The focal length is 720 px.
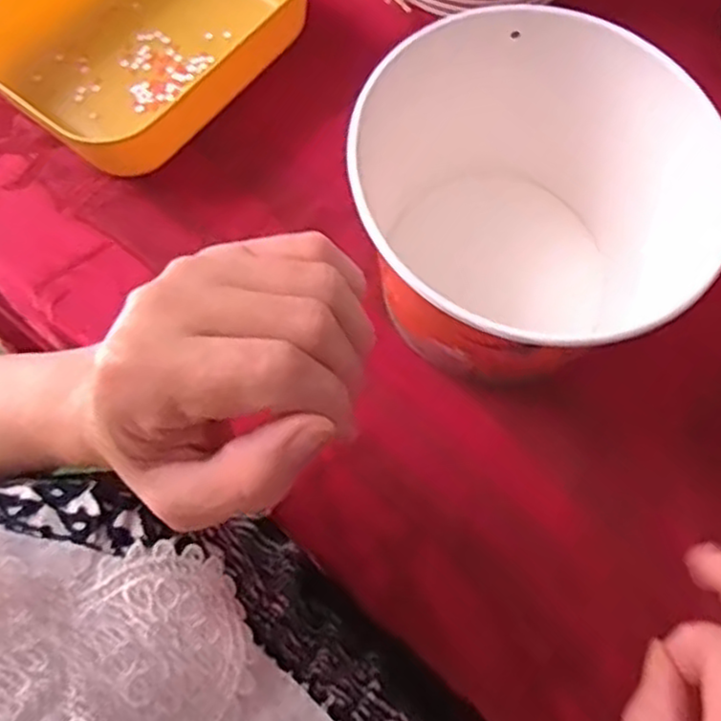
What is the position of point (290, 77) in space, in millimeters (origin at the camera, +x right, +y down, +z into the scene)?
(-46, -187, 451)

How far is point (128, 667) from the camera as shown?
0.812 ft

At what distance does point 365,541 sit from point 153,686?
0.144m

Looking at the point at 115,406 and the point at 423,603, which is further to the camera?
the point at 423,603

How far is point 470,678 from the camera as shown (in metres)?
0.359

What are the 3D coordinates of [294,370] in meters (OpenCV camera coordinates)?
(-0.019, 0.001, 0.215)

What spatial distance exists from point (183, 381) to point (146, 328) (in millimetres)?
20

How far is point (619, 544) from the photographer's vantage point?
36.2 cm

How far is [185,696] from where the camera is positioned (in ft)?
0.835

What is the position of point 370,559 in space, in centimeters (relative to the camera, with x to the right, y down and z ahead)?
(0.7, 9.4, 37.4)

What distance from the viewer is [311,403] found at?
0.218 meters

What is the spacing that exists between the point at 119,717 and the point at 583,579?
0.217 meters

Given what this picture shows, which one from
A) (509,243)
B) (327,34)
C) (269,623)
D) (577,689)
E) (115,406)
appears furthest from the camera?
(327,34)

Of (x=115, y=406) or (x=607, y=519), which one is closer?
(x=115, y=406)

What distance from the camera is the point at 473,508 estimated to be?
0.377m

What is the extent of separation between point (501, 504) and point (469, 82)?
215 millimetres

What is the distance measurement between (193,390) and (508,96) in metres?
0.236

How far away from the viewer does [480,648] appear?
0.361 meters

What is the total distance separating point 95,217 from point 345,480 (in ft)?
0.701

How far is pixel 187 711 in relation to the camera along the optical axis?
252mm

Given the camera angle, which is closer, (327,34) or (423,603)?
(423,603)

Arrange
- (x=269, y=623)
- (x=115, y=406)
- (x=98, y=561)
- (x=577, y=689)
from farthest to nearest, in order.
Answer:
1. (x=577, y=689)
2. (x=269, y=623)
3. (x=98, y=561)
4. (x=115, y=406)

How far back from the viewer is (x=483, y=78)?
34.3 cm
